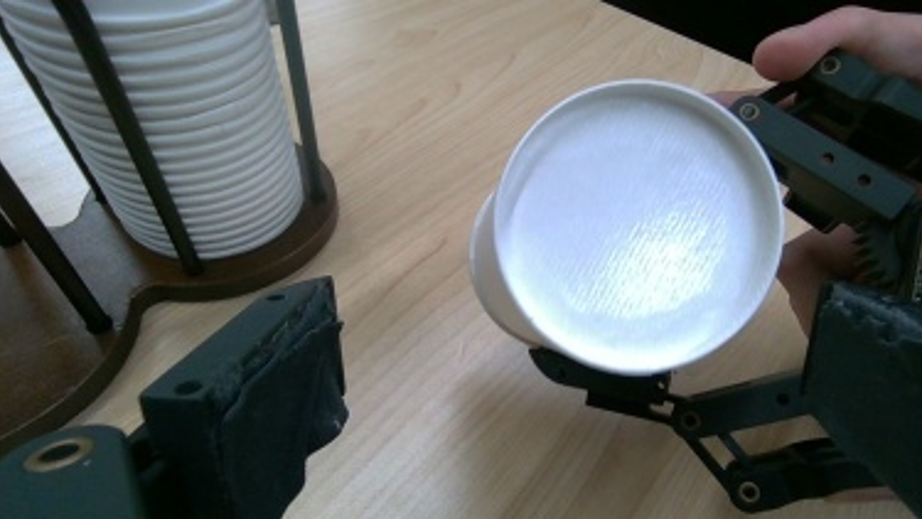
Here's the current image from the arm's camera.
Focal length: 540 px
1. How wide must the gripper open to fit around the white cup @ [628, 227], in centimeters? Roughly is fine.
Looks like 5cm.
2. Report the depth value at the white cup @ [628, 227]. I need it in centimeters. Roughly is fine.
The depth is 10cm.
